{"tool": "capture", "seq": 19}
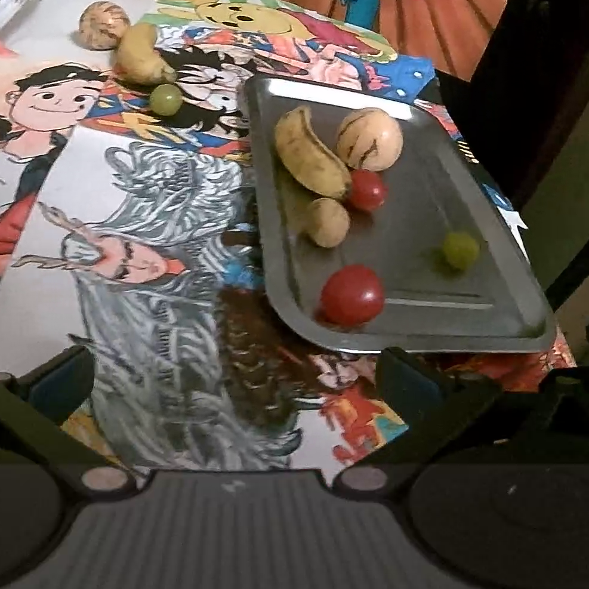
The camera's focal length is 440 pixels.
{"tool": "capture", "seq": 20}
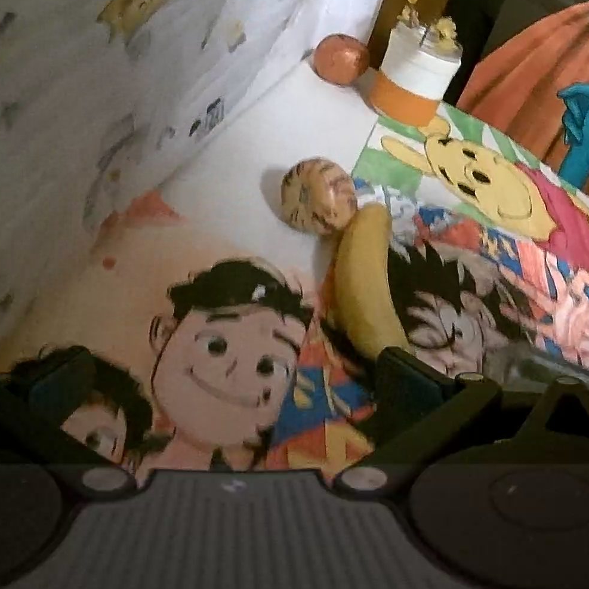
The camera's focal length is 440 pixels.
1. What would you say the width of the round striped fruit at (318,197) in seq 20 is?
I'd say 5.1cm.
